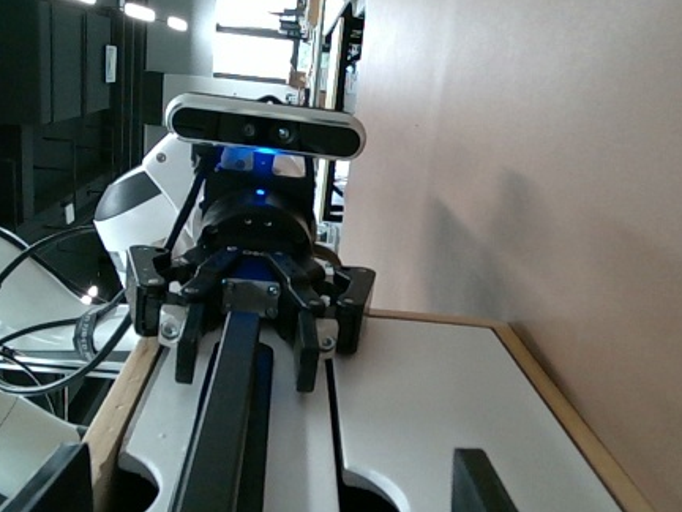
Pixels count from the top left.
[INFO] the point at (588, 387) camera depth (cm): 28.4
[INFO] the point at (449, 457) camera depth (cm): 24.1
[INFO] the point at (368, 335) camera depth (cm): 32.1
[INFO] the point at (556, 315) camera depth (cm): 32.0
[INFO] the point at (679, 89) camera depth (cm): 23.4
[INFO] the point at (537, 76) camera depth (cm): 37.1
